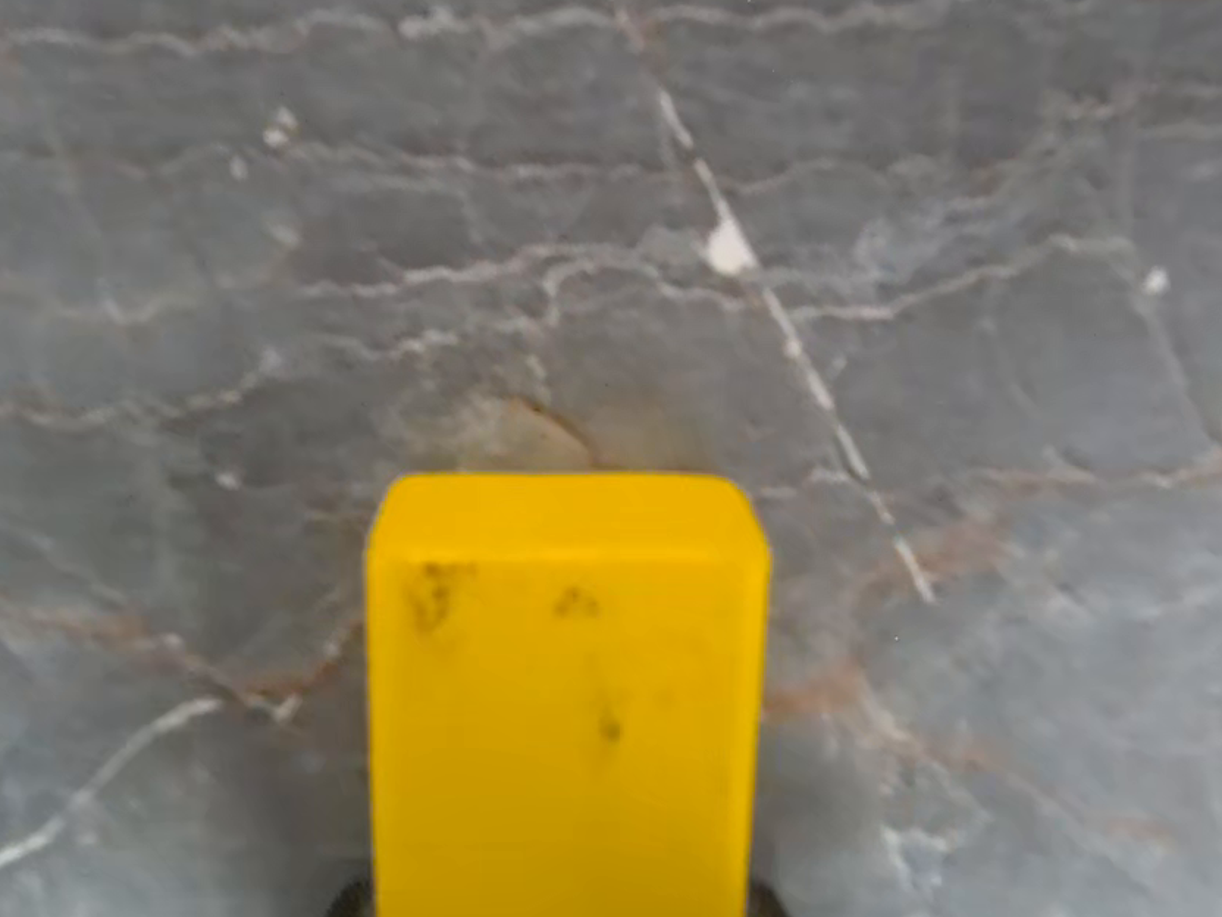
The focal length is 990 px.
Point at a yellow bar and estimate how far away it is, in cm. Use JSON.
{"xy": [566, 601], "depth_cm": 6.9}
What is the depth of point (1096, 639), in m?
0.090
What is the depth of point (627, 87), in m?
0.077
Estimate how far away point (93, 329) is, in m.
0.080
